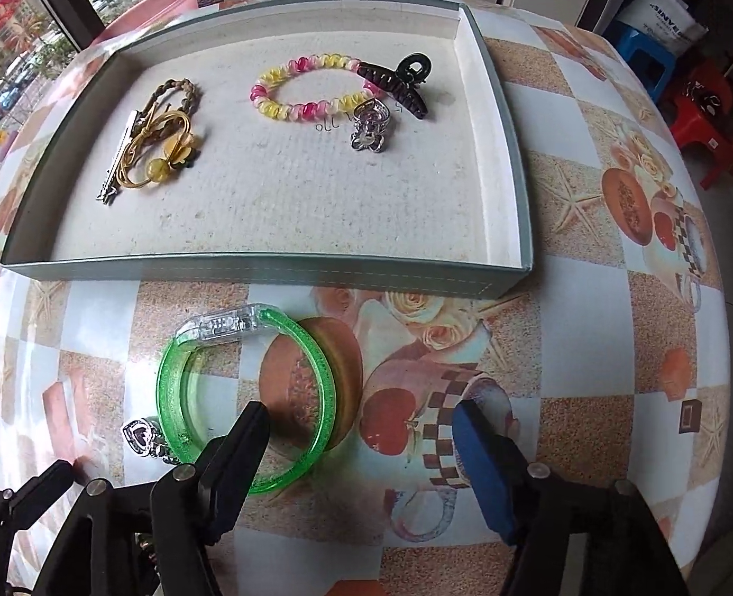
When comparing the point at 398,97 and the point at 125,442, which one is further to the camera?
the point at 398,97

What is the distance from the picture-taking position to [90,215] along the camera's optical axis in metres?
0.14

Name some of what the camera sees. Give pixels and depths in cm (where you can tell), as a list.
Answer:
- pink basin (156,0)
- green bangle (246,387)
- silver charm (371,127): 14.4 cm
- heart charm (141,436): 10.9 cm
- grey-green tray (272,268): 11.0 cm
- pink-yellow bead bracelet (304,94)

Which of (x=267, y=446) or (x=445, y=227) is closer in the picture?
(x=267, y=446)

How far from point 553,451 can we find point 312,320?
0.389 feet

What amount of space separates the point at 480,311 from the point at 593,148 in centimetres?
14.4

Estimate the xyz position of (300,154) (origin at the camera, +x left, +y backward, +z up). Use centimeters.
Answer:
(3.1, -14.5, 7.0)

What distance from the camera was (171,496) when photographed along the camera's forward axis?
58mm

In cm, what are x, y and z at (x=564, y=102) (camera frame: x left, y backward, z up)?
(-13.6, -16.4, 13.8)

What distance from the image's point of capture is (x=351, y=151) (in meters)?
0.14

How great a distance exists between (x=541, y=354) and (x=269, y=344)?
4.51 inches

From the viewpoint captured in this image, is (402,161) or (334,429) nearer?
(334,429)

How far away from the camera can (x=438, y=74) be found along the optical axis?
165mm

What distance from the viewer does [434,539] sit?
104 mm

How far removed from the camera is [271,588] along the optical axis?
0.314 feet

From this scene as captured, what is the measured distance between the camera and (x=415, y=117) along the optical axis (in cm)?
15.1

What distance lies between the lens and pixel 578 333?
126mm

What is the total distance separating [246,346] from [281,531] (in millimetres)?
80
